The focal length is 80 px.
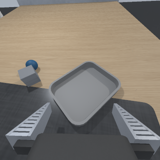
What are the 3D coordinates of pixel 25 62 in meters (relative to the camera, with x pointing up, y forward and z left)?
(0.050, 0.222, 0.155)

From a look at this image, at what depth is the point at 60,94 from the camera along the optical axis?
0.525 feet

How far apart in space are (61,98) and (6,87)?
13.1 centimetres

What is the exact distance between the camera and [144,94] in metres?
0.160

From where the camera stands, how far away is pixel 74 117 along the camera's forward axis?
13.5cm

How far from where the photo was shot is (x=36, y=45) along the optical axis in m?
0.270

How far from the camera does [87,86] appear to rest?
0.556 feet

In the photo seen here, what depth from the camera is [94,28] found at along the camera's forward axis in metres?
0.336

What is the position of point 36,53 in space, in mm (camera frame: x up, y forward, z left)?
(80, 243, 136)

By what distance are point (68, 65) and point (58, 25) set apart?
27.2 centimetres

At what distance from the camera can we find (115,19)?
38.8 cm

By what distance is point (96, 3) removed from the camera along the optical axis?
0.558 m

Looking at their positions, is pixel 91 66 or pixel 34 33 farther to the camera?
pixel 34 33

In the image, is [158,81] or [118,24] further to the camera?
[118,24]

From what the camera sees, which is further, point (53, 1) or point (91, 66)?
point (53, 1)

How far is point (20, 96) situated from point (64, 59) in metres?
0.136

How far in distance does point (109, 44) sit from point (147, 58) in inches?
4.43
